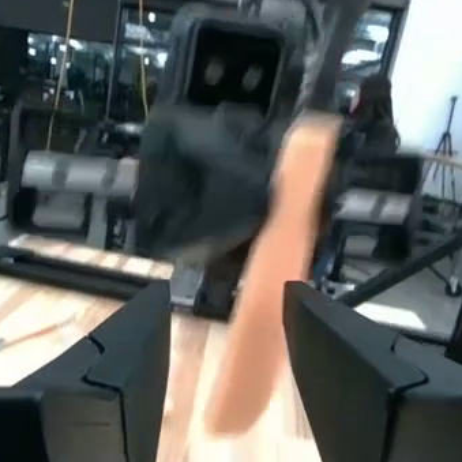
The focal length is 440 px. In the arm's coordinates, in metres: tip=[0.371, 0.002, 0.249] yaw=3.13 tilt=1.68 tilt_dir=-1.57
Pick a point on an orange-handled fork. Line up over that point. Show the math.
Orange-handled fork: at (271, 269)
Where the gripper would land: below the picture
Error right in the picture ≈ 0.013 m
Error up in the picture ≈ 0.015 m
Picture right, in the arm's axes = (cos(yaw), sin(yaw)) = (cos(3.13), sin(3.13)) = (-1.000, 0.012)
Picture up, in the arm's axes = (-sin(yaw), cos(yaw)) = (-0.012, -1.000)
Move = error right × picture right + error up × picture up = 0.013 × (-1.000, 0.012) + 0.015 × (-0.012, -1.000) = (-0.013, -0.015) m
Target = tip + move = (0.371, 0.002) + (-0.013, -0.015) = (0.358, -0.013) m
Length of the move = √((-0.013)² + (-0.015)²) = 0.01985 m
Already lined up (within 0.02 m)? 0.01985 < 0.02, so yes
